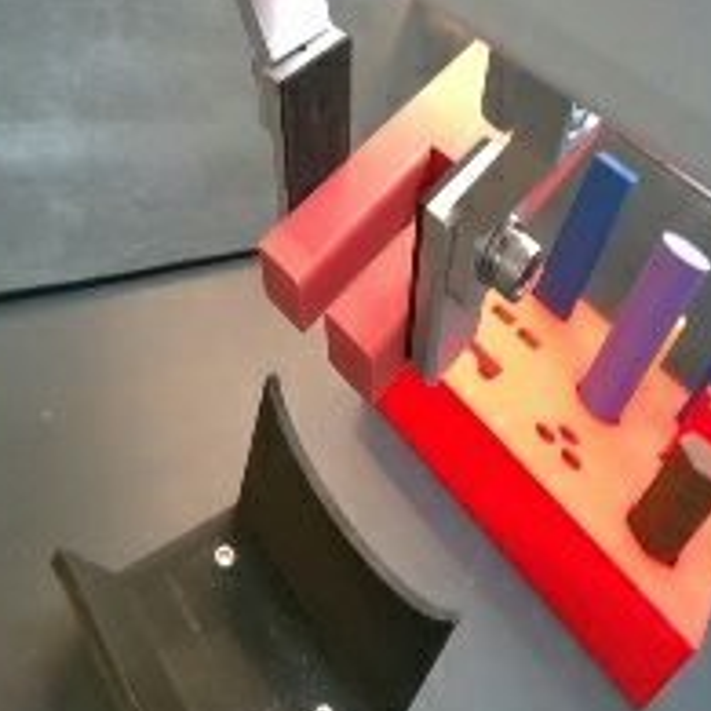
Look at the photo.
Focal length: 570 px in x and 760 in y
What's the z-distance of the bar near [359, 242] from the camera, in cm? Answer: 14.3 centimetres
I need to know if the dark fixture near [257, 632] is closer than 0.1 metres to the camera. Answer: nope
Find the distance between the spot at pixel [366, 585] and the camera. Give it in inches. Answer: 9.7 inches
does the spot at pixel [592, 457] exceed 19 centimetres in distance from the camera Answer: yep
